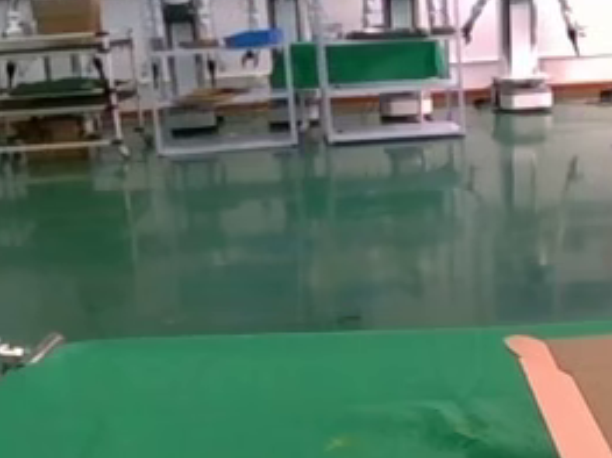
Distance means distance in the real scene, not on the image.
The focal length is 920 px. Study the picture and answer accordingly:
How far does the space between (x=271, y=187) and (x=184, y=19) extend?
1605mm

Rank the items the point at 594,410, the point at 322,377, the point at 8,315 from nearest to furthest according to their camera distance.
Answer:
the point at 594,410 → the point at 322,377 → the point at 8,315

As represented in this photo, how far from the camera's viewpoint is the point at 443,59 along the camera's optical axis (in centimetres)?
526.9

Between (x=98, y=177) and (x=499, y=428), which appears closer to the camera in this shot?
(x=499, y=428)

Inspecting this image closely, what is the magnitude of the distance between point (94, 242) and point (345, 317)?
139.0 cm

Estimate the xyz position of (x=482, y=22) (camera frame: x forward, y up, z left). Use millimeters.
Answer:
(6018, 1368, -1176)

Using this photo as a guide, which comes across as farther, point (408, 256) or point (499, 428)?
point (408, 256)

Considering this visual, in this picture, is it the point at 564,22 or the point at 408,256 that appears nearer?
the point at 408,256

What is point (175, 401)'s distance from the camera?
759mm

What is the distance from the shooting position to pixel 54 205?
176.80 inches

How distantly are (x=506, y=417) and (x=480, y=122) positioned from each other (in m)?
5.09

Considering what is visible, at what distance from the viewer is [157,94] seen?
561.3 centimetres

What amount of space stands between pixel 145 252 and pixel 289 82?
76.29 inches

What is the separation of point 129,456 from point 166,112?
5.06 metres

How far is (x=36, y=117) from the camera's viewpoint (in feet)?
18.39

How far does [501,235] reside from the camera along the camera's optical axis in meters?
3.55

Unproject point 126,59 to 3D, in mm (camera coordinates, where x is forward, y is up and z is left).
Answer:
(5891, 1067, 1117)

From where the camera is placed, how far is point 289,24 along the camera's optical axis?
5442 millimetres

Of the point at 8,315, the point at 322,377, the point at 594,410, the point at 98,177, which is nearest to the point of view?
the point at 594,410

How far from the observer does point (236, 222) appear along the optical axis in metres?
3.99

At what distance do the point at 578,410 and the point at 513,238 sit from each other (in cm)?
303.1

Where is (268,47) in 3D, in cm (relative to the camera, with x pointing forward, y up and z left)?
(539.7, 105.5, 20.7)

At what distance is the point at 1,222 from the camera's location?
4280 mm
